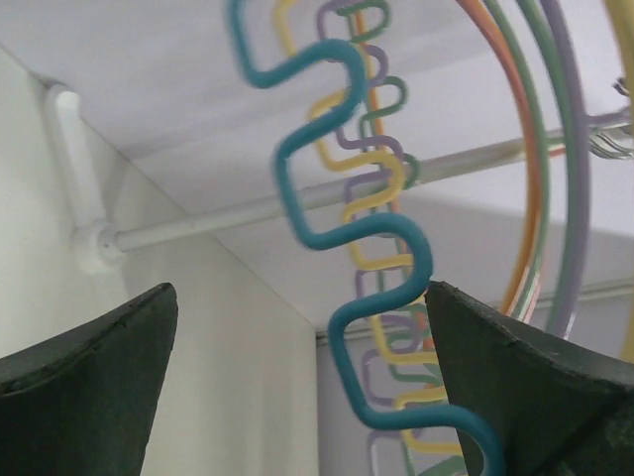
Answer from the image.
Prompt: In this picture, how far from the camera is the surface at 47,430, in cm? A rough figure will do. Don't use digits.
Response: seven centimetres

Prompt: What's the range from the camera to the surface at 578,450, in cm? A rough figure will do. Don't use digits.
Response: seven centimetres

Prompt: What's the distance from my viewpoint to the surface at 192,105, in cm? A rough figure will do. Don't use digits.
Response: fifty-one centimetres

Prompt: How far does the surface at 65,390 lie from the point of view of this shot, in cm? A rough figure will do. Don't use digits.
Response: eight centimetres

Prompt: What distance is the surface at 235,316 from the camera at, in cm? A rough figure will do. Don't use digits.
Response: seventy-five centimetres

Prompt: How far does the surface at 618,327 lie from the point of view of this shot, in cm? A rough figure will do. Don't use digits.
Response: eighty-nine centimetres

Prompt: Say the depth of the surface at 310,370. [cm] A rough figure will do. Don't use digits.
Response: one hundred centimetres

